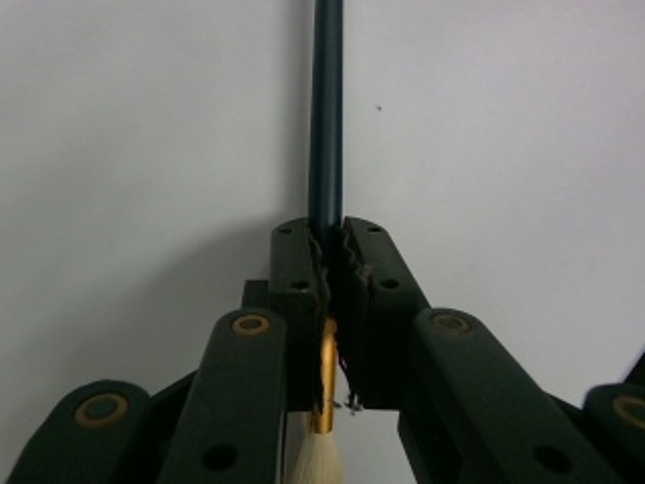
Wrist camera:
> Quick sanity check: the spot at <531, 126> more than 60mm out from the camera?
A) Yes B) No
A) Yes
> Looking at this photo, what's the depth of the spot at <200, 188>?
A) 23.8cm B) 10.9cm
B) 10.9cm
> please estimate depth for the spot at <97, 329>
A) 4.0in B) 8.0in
A) 4.0in
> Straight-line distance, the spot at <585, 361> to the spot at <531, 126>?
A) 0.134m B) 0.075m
B) 0.075m
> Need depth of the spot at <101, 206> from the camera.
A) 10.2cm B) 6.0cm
A) 10.2cm
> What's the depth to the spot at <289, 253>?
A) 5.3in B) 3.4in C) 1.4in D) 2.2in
B) 3.4in
